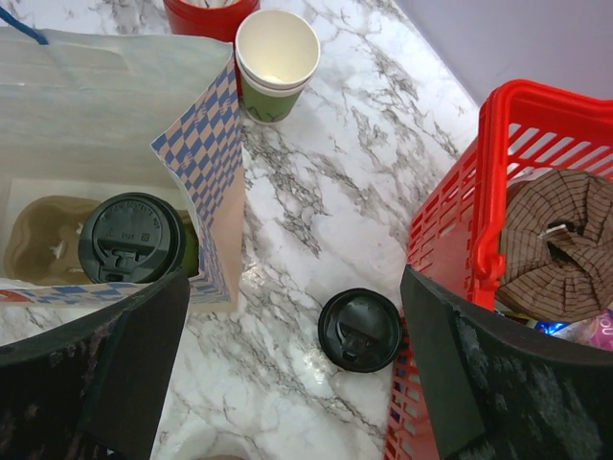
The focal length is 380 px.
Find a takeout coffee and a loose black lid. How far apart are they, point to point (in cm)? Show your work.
Takeout coffee: at (131, 238), depth ≈ 31.5 cm
Loose black lid: at (359, 329), depth ≈ 42.9 cm
Gap across the image ≈ 23.2 cm
Depth gap = 42.9 - 31.5 = 11.4 cm
Straight-line distance = sqrt(gap across the image^2 + depth gap^2) = sqrt(23.2^2 + 11.4^2) = 25.8 cm
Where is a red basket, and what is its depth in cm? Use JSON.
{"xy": [460, 220], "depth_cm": 32.2}
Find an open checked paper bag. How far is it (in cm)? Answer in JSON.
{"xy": [206, 153], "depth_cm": 26.6}
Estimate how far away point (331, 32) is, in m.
0.559
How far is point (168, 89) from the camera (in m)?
0.244
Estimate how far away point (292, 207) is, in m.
0.483
